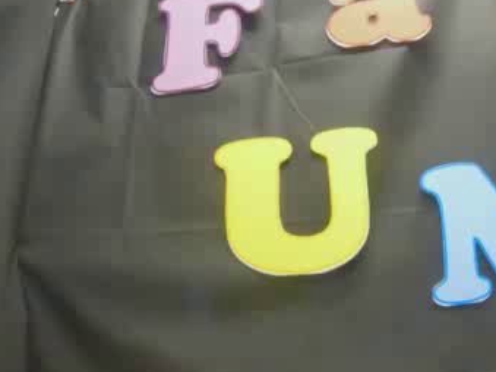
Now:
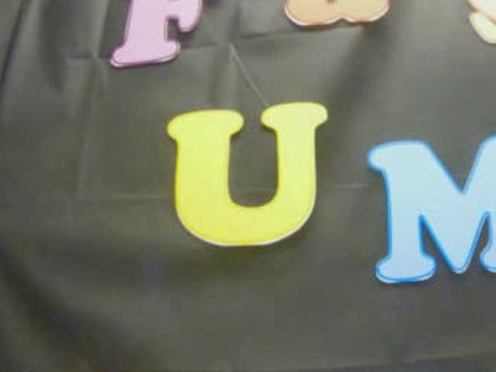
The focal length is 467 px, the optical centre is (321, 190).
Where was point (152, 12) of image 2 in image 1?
[190, 37]
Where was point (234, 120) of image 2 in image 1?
[283, 147]
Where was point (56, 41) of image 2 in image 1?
[93, 69]
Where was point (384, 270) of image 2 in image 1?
[440, 293]
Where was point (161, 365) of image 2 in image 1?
out of view
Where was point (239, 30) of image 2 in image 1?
[280, 53]
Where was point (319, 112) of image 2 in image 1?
[369, 136]
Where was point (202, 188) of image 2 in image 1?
[253, 217]
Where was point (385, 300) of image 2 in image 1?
[442, 324]
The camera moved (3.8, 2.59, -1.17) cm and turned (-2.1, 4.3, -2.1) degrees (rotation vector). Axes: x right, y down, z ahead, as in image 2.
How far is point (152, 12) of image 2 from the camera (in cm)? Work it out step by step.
In image 1: (190, 37)
Lens distortion: too large to triangulate
Estimated depth: about 114.6 cm
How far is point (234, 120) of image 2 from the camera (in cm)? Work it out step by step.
In image 1: (283, 147)
Lens distortion: too large to triangulate
Estimated depth: about 101.6 cm
